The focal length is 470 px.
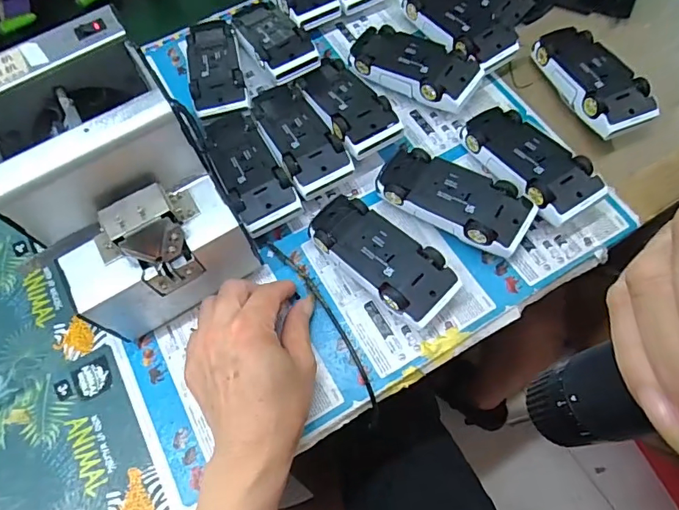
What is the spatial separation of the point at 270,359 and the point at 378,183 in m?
0.182

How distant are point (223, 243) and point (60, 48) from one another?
6.92 inches

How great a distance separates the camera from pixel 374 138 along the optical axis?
404 millimetres

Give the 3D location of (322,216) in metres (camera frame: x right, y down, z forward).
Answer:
(-0.014, -0.032, 0.391)

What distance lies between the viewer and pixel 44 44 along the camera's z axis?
0.319m

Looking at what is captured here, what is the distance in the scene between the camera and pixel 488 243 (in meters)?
0.365

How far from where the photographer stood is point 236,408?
29.7 centimetres

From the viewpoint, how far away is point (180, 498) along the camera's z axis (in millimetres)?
334

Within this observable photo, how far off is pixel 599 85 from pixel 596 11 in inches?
5.36

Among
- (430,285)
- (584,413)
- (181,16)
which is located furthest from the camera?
(181,16)

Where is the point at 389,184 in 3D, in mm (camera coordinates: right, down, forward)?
(43, -60, 397)

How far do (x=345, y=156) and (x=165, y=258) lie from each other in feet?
0.557

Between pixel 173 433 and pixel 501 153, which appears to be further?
pixel 501 153

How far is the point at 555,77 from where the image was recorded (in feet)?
1.461

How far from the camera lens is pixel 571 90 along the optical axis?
1.411ft

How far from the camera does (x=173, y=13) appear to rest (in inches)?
23.52

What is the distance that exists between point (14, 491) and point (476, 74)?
50.6cm

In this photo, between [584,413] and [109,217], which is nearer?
[584,413]

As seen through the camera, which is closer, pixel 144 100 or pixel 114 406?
pixel 144 100

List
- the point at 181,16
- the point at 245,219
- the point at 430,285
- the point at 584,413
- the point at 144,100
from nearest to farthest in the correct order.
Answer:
the point at 584,413 → the point at 144,100 → the point at 430,285 → the point at 245,219 → the point at 181,16

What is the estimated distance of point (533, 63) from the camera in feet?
1.543

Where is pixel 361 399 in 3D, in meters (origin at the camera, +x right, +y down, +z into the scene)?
(0.016, 0.109, 0.353)

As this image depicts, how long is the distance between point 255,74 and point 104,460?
38.3 centimetres
